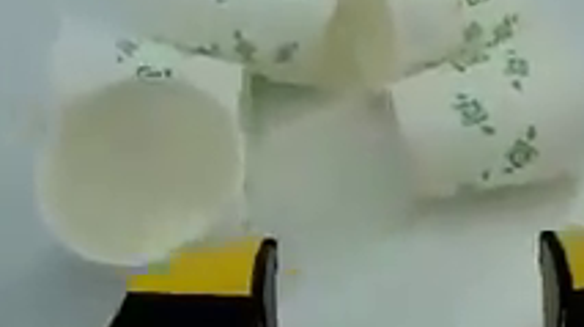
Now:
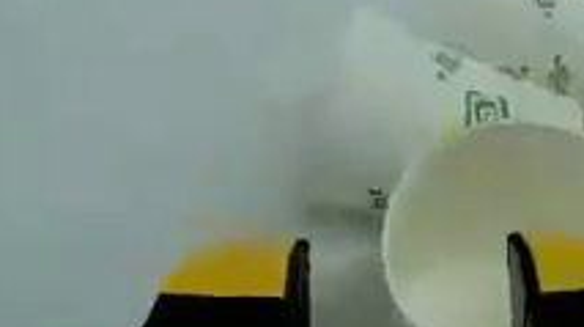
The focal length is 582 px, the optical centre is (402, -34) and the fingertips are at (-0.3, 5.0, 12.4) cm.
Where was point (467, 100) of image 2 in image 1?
[138, 74]
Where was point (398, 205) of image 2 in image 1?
[45, 162]
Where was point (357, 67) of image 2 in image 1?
[60, 66]
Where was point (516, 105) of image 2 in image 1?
[180, 74]
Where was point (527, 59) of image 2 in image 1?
[213, 38]
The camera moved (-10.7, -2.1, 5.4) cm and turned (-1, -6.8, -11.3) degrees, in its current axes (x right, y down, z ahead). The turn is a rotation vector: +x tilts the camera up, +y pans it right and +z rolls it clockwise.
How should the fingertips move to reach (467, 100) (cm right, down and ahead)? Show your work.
Same point in image 1: (138, 74)
Lens distortion: too large to triangulate
Depth by eye ≈ 17.7 cm
Right of the camera = (x - centre x) · depth / focal length = (467 - 402) · 17.7 / 582 = 2.0 cm
Down from the camera = (y - centre y) · depth / focal length = (100 - (-34)) · 17.7 / 582 = 4.1 cm
From the fingertips = (right, down, depth) - fingertips = (2.0, 4.1, 17.7) - (-0.3, 5.0, 12.4) = (2.3, -0.9, 5.3) cm
Between the fingers? no
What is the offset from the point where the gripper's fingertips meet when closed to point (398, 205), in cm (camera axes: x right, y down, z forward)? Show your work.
Same point in image 1: (45, 162)
Lens distortion: too large to triangulate
Depth by eye ≈ 12.9 cm
Right of the camera ≈ -0.1 cm
Down from the camera ≈ 5.6 cm
From the fingertips = (right, down, depth) - fingertips = (-0.1, 5.6, 12.9) - (-0.3, 5.0, 12.4) = (0.2, 0.6, 0.5) cm
Between the fingers? yes
